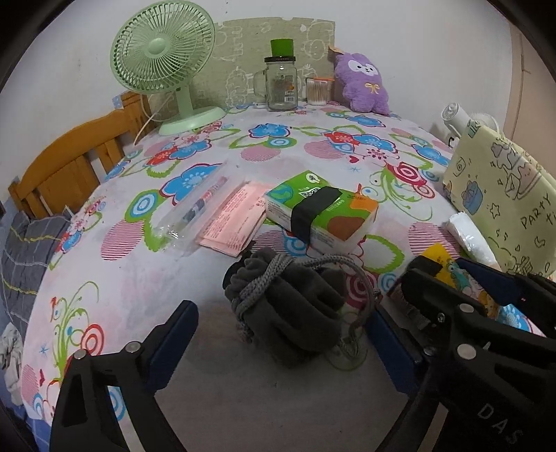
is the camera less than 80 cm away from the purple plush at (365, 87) Yes
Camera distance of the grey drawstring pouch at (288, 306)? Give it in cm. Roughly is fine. 9
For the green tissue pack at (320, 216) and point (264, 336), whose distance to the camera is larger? green tissue pack at (320, 216)
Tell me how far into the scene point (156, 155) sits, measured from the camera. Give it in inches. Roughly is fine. 12
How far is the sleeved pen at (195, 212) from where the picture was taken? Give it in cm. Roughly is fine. 16
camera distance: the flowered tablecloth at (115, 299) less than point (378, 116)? Yes
